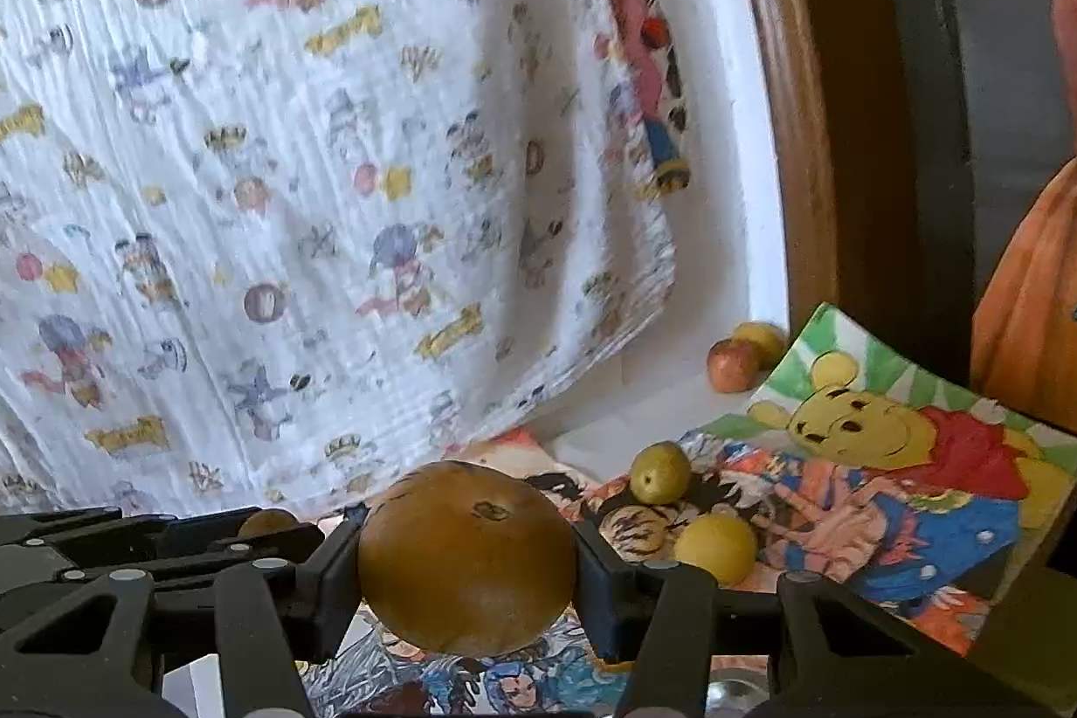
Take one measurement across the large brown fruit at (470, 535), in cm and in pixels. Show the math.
Physical span ≈ 3.8 cm
Edge pixels: (454, 654), (480, 466)
Span in the image = √((480 - 454)² + (654 - 466)²) = 190 px
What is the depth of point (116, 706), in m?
0.053
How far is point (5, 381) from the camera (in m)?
0.467
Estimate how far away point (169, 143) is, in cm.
47.4
